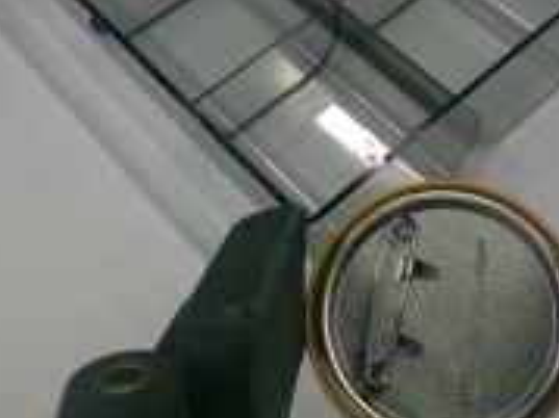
distance from camera to the pin badge at (445, 313) in millimetres?
Approximately 94 millimeters.

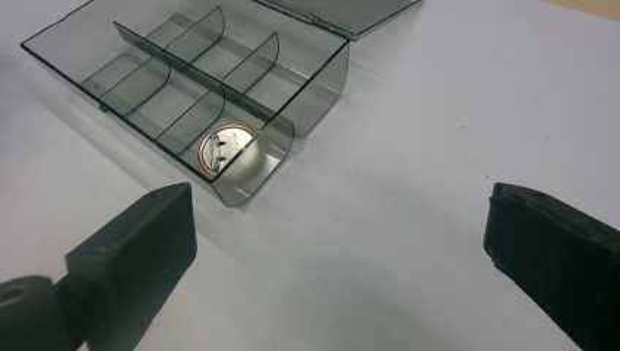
distance from camera to pixel (281, 334) in millimetres?
Approximately 158 millimeters.

